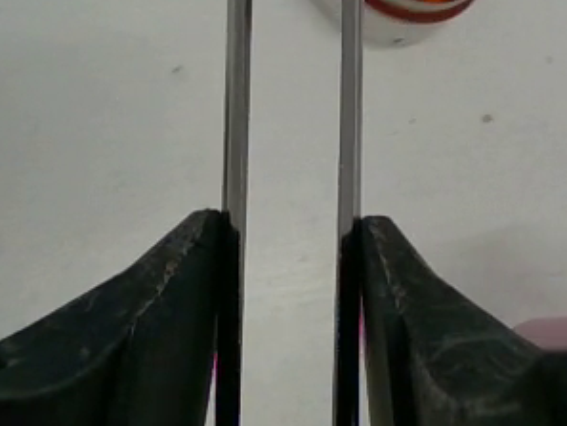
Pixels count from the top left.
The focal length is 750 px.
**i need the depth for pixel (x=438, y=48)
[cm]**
49.7cm

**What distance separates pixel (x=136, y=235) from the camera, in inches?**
16.5in

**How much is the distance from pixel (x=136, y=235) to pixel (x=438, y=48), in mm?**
236mm

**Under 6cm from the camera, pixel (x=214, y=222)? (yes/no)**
No

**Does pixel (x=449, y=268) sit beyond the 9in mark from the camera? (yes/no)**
Yes

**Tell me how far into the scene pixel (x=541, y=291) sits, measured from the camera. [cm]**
48.3cm

